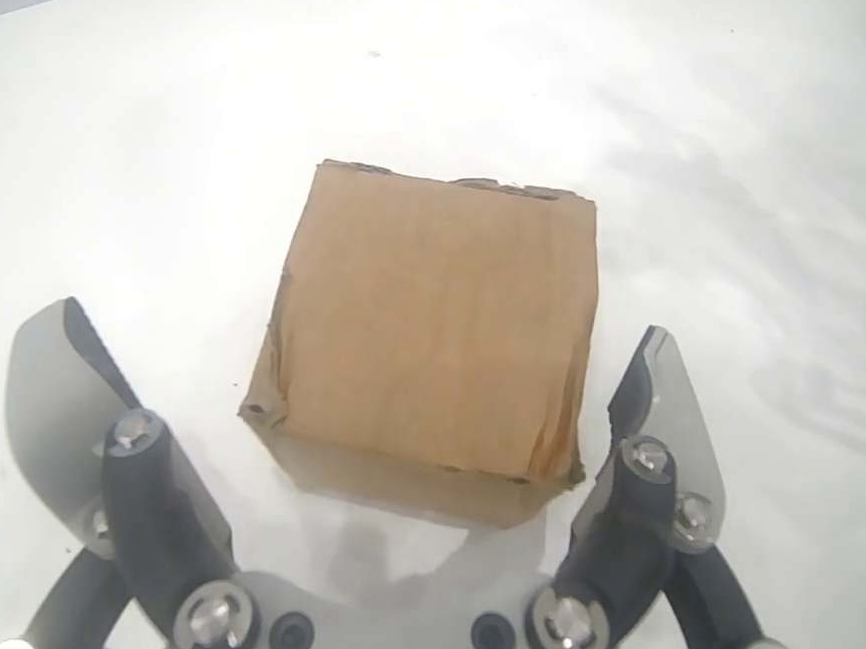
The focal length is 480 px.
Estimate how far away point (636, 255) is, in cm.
22.6
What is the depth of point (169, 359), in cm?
19.9
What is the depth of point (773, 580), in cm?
15.7
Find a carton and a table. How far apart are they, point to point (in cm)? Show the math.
Carton: pixel (439, 338), depth ≈ 10.7 cm
Table: pixel (80, 132), depth ≈ 27.3 cm
Gap in the image plane ≈ 22.6 cm
Depth gap = 27.3 - 10.7 = 16.6 cm
Distance = √(gap in the image plane² + depth gap²) = √(22.6² + 16.6²) = 28.0 cm
